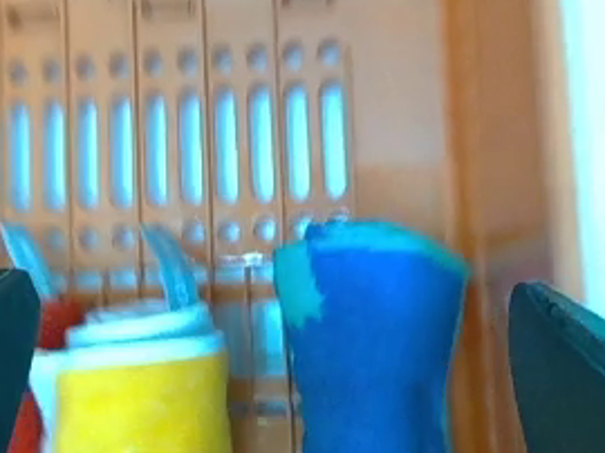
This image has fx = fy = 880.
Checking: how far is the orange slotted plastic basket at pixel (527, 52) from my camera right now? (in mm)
248 millimetres.
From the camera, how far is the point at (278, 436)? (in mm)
The depth is 380 millimetres.
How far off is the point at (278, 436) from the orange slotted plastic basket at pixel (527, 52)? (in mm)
Roughly 205 millimetres.
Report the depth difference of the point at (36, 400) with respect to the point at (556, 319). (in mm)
About 210 millimetres further away.
